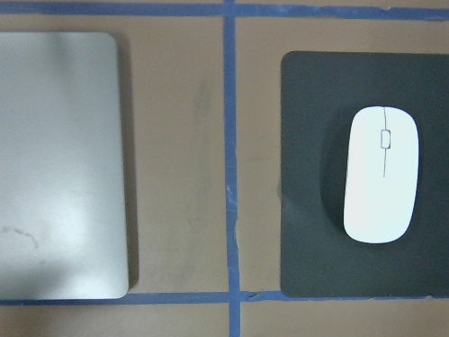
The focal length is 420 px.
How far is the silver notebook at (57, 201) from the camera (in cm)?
34.1
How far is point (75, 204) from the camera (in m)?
0.34
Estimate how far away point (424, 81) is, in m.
0.35
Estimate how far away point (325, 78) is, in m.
0.35
